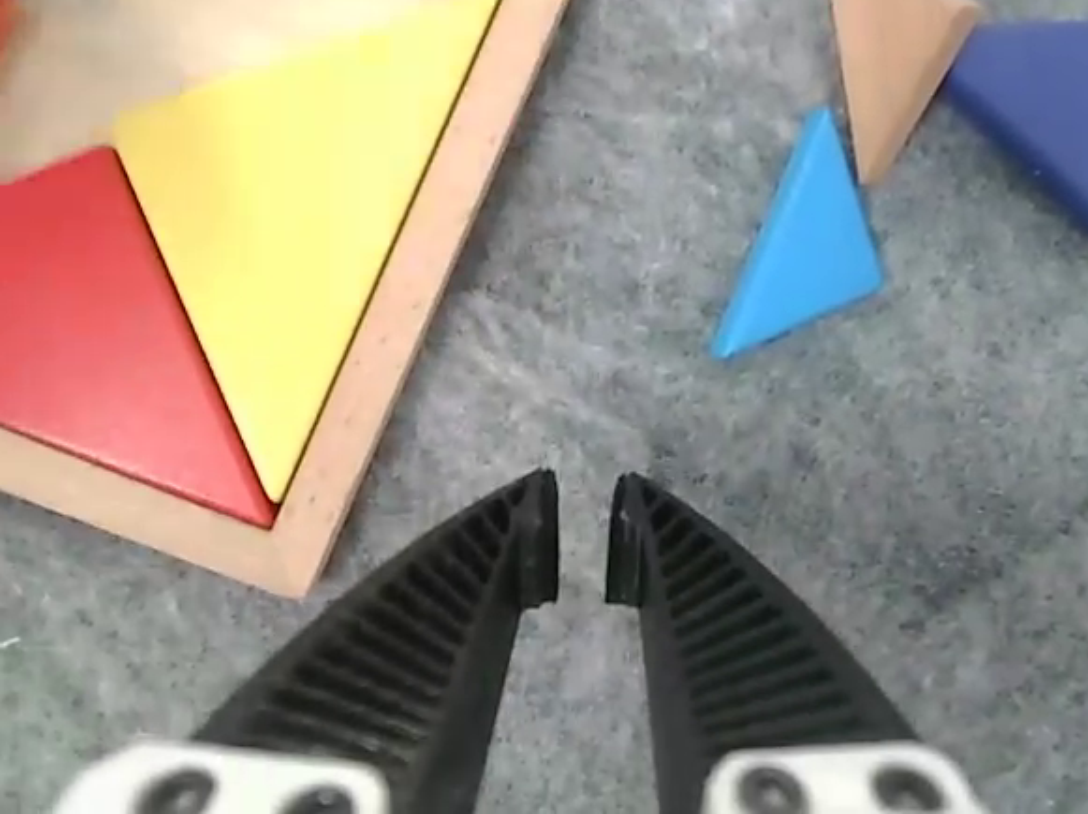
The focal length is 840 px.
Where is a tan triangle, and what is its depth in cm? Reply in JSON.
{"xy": [890, 38], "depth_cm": 15.1}
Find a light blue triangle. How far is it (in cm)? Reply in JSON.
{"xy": [806, 244], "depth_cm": 15.2}
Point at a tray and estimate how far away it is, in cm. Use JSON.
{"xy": [409, 296], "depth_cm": 14.6}
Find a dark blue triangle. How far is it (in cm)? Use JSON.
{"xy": [1077, 113], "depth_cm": 15.8}
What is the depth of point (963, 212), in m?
0.165
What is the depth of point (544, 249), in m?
0.157
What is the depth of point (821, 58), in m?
0.160
